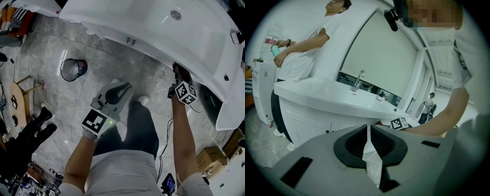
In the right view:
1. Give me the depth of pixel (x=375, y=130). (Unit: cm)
8.9 cm
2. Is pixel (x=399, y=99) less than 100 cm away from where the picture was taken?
no
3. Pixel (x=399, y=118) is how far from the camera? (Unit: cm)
27.5 cm
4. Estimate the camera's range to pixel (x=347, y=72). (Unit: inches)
30.6 in
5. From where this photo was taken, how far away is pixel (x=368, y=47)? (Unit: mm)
748 mm
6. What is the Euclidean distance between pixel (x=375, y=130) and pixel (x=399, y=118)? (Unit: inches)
9.7 in
